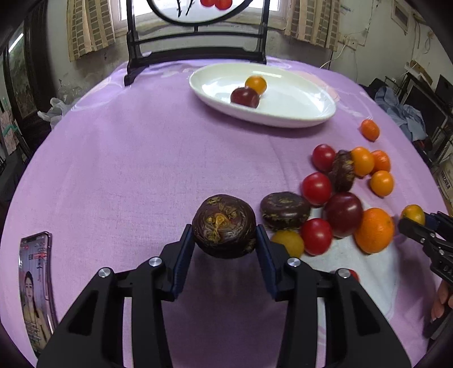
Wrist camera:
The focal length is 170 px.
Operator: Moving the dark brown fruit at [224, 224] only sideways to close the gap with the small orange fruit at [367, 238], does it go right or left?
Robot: right
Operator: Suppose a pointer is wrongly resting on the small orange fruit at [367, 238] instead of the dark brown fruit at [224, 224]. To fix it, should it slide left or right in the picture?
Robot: left
